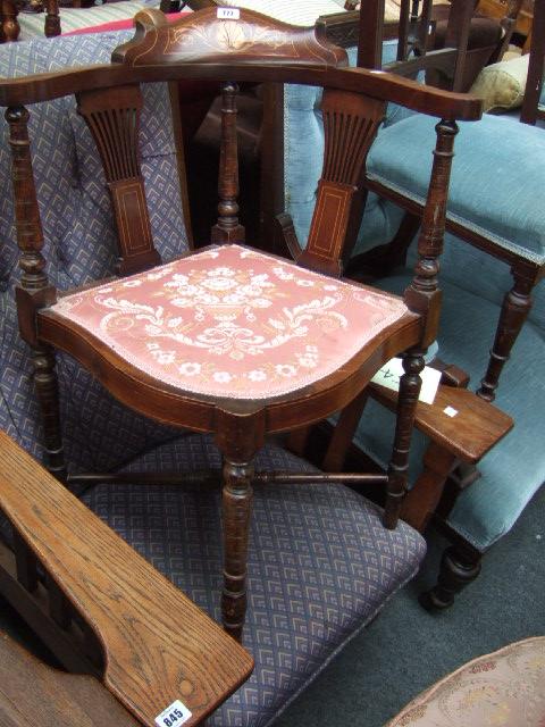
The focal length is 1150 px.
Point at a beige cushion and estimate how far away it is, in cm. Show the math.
Location: (502, 84)
Edges: (484, 100), (528, 59)
Size in pixels = √((528 - 484)² + (100 - 59)²) = 60 px
True size ≈ 15.3 cm
Distance from the camera = focal length · true size / size in pixels = 1150 · 15.3 / 60 = 293.2 cm
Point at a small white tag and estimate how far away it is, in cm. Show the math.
Location: (397, 373)
Edges: (377, 372), (437, 386)
Size in pixels = √((437 - 377)² + (386 - 372)²) = 62 px
True size ≈ 11.2 cm
Distance from the camera = focal length · true size / size in pixels = 1150 · 11.2 / 62 = 207.7 cm
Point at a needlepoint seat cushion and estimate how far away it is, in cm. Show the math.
Location: (233, 320)
Edges: (45, 314), (393, 324)
Size in pixels = √((393 - 45)² + (324 - 314)²) = 348 px
True size ≈ 53.1 cm
Distance from the camera = focal length · true size / size in pixels = 1150 · 53.1 / 348 = 175.5 cm
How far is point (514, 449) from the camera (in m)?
2.302
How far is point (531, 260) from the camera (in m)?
2.175
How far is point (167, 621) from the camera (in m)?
1.433
